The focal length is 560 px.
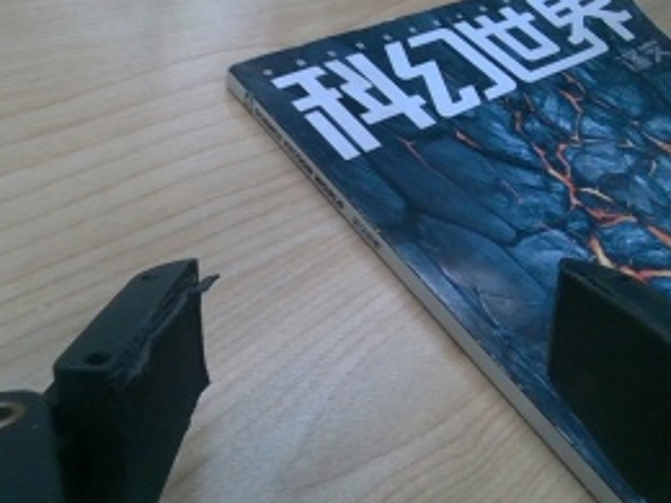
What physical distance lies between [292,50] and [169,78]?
0.043m

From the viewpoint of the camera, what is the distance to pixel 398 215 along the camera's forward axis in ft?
0.522

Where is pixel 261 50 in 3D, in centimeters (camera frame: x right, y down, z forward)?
(-2.7, -7.4, 20.6)

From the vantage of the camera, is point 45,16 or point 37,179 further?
point 45,16

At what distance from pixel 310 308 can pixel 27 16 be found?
0.148 meters

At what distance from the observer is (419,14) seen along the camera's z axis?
0.225m

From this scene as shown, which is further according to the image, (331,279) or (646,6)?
(646,6)

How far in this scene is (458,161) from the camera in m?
0.177

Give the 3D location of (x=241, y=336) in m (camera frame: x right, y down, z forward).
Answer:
(-0.023, 0.021, 0.136)

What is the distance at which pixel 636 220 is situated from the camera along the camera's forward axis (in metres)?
0.176

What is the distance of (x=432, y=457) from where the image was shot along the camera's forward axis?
126 mm

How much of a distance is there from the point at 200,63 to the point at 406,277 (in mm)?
107

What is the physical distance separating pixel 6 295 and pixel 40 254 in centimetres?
1.3

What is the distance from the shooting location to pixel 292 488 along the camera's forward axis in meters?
0.117

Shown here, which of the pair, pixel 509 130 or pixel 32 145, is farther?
pixel 509 130

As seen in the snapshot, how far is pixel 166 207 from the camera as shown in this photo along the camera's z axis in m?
0.154

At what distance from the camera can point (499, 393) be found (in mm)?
138

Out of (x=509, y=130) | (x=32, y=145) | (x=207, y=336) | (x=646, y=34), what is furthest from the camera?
(x=646, y=34)

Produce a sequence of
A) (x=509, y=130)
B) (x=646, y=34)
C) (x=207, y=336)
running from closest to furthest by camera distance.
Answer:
(x=207, y=336)
(x=509, y=130)
(x=646, y=34)

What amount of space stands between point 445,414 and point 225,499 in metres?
0.054

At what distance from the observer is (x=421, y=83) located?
19.7cm

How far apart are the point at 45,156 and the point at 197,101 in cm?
5.0

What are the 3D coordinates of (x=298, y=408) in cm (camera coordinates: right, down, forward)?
(-0.9, 3.6, 12.8)
